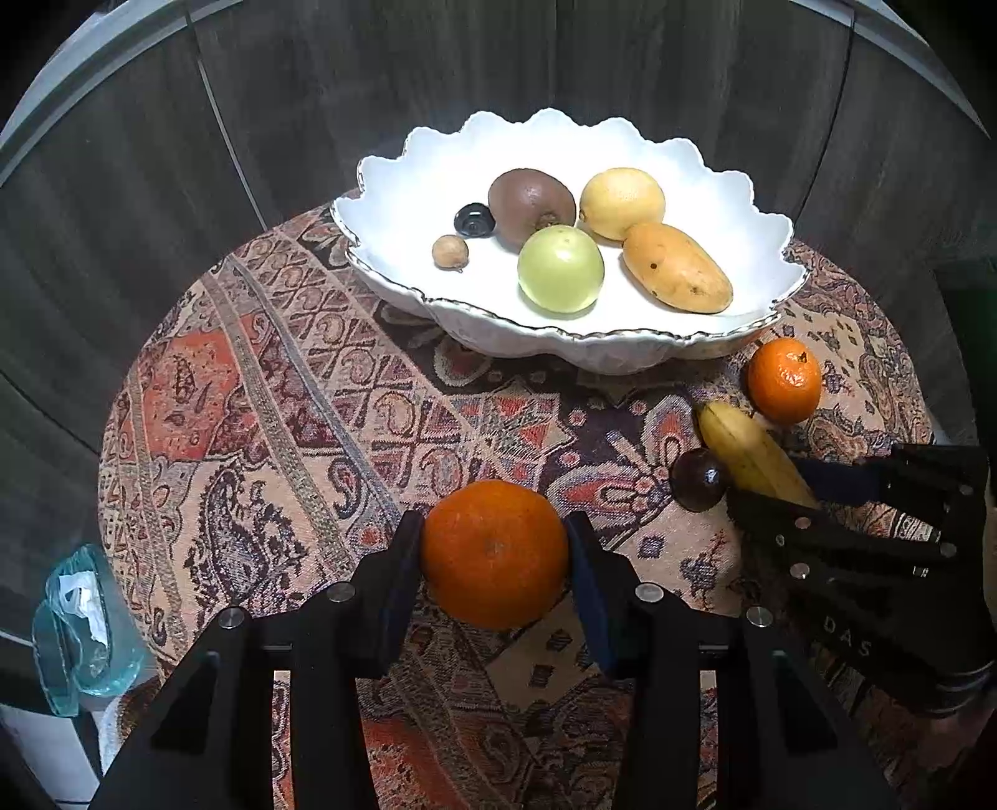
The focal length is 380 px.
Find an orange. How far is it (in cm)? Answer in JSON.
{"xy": [493, 538], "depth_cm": 9.8}
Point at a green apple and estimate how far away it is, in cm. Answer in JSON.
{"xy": [562, 271], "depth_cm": 18.1}
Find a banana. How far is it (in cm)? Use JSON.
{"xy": [756, 462], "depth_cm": 14.1}
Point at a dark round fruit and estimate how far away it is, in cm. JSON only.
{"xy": [701, 479], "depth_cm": 14.5}
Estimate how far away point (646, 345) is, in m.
0.124
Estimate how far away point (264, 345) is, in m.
0.219
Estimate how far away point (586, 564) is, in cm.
9.3
